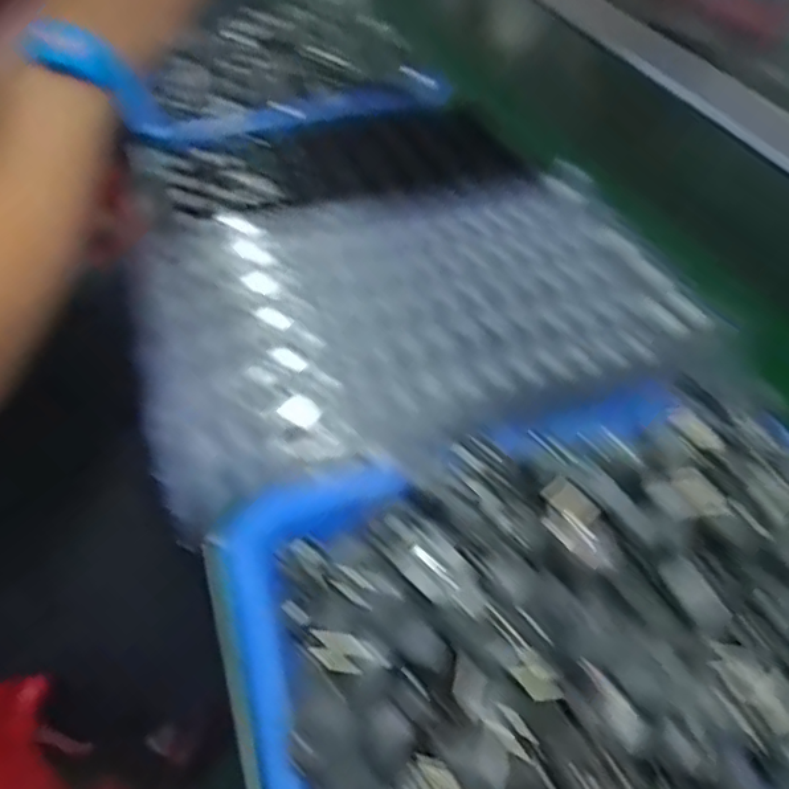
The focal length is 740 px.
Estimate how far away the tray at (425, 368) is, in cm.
50.9
